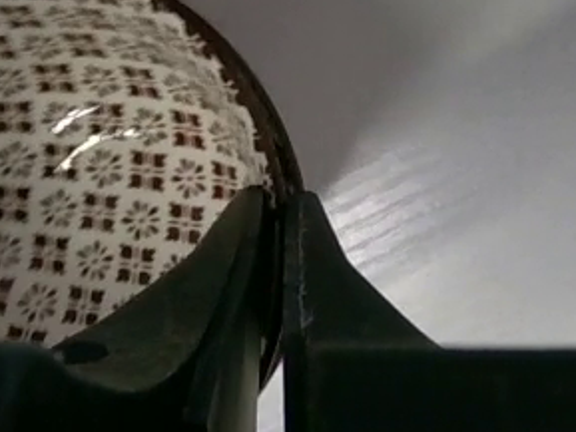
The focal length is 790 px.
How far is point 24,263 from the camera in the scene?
0.205m

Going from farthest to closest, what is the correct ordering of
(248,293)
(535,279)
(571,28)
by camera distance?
1. (535,279)
2. (571,28)
3. (248,293)

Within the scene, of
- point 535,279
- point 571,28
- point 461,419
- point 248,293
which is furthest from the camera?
point 535,279

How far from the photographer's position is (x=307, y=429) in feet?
0.110

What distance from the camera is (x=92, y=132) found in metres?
0.203

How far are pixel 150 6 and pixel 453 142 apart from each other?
0.092m

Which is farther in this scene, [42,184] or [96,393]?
[42,184]

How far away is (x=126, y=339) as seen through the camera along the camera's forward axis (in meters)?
0.081

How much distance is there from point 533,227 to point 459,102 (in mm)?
40

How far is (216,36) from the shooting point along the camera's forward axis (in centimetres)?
14.5

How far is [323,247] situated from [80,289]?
0.372 ft

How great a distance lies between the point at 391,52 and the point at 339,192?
41 mm

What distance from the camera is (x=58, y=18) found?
171 millimetres

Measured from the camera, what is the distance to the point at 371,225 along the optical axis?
22.0cm

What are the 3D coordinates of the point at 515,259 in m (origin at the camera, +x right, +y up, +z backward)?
(0.062, -0.012, -0.215)

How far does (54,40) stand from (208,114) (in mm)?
39

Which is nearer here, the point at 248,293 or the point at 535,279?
the point at 248,293

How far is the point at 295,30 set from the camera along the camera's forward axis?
20.4 cm

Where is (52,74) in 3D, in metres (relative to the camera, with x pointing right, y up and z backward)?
(-0.057, 0.034, -0.189)

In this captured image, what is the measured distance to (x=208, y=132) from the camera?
0.627ft

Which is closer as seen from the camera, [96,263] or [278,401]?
[278,401]

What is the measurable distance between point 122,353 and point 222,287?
2.3 centimetres

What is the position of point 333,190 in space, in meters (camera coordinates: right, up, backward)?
(0.013, 0.008, -0.218)
